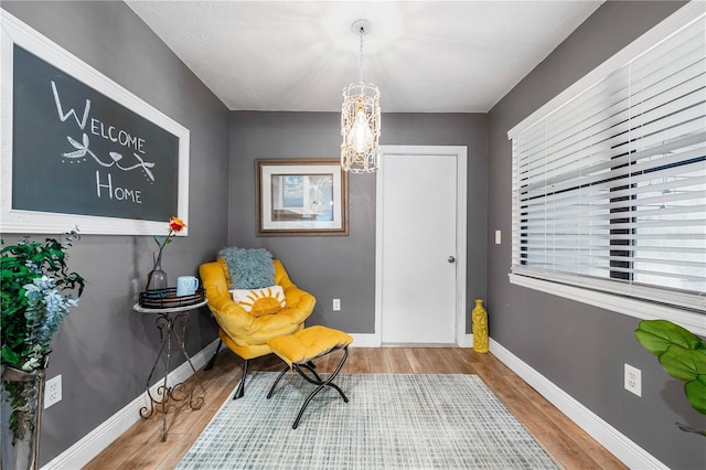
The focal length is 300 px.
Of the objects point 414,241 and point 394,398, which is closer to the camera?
point 394,398

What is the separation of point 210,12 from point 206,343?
98.9 inches

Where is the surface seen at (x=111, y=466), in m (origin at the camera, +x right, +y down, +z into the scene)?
(-1.19, 1.14, 1.47)

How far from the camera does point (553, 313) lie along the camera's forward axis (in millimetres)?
2066

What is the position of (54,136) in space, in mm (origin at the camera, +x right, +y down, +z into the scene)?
(-1299, -430, 1291)

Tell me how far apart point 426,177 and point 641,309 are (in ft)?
6.78

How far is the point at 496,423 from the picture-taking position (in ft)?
5.92

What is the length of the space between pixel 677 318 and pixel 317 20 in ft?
7.81

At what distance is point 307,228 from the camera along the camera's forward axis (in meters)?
3.11

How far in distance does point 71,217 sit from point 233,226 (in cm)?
176

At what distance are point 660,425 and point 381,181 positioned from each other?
2.52m

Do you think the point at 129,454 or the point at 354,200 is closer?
the point at 129,454

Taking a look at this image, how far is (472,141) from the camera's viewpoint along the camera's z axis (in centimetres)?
313

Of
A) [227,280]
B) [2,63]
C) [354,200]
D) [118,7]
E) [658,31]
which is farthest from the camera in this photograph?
[354,200]

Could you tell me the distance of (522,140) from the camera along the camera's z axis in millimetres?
2484

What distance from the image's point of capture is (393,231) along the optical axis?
124 inches

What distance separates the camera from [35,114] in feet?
3.99

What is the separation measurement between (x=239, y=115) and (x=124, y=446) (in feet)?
9.33

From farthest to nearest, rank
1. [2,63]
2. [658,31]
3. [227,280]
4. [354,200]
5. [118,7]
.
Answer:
1. [354,200]
2. [227,280]
3. [118,7]
4. [658,31]
5. [2,63]

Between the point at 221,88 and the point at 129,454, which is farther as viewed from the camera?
the point at 221,88

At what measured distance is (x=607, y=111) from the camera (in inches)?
65.2

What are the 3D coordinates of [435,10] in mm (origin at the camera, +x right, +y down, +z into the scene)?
(474, -1294, 1709)

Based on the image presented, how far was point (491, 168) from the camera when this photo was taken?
304cm
